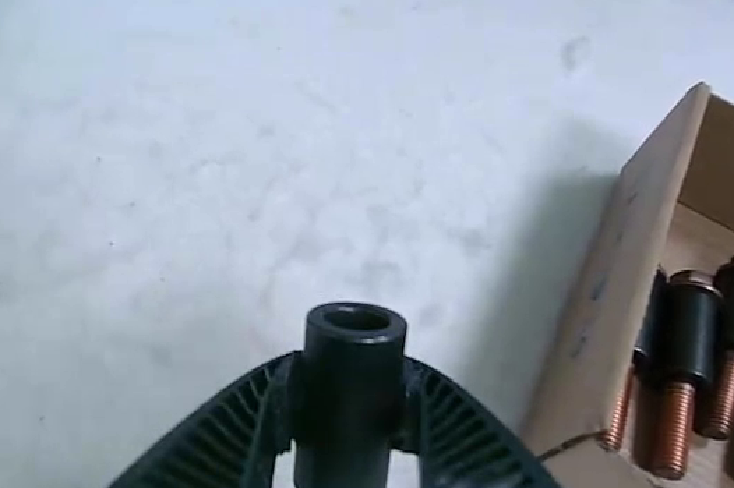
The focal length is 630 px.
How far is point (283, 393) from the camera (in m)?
0.120
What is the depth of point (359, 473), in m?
0.125
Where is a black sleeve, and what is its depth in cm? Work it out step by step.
Pixel: (350, 402)
Opposite edges: (302, 401), (400, 412)
Apparent size = √((400 - 302)² + (412 - 401)²) = 99 px
Actual size ≈ 2.0 cm
Depth = focal length · actual size / apparent size = 630 · 2.0 / 99 = 12.7 cm
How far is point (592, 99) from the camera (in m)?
0.291
